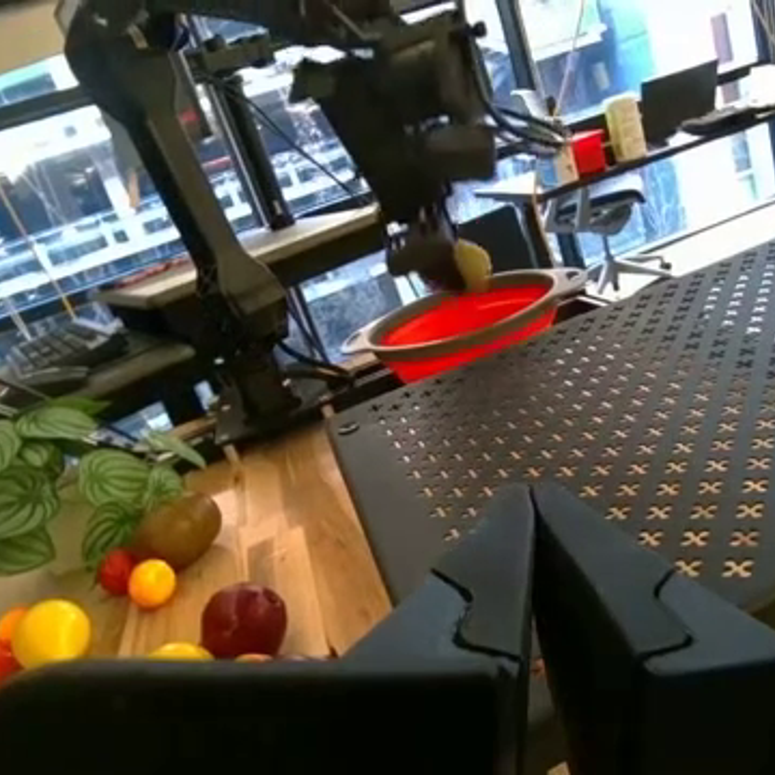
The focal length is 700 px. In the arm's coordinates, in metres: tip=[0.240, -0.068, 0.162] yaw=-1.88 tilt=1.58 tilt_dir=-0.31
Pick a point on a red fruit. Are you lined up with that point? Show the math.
Red fruit: pixel (246, 610)
Spot straight below the gripper: (620, 754)
Gap right in the picture ≈ -0.197 m
Gap up in the picture ≈ 0.237 m
Picture right, in the arm's axes = (cos(yaw), sin(yaw)) = (cos(-1.88), sin(-1.88)) = (-0.304, -0.953)
Picture up, in the arm's axes = (-sin(yaw), cos(yaw)) = (0.953, -0.304)
Move = gap right · picture right + gap up · picture up = -0.197 · (-0.304, -0.953) + 0.237 · (0.953, -0.304) = (0.286, 0.116) m
Goal = tip + move = (0.240, -0.068) + (0.286, 0.116) = (0.526, 0.048) m
Length of the move = √(0.286² + 0.116²) = 0.309 m
Lined up (within 0.02 m)? 0.309 ≥ 0.02, so no
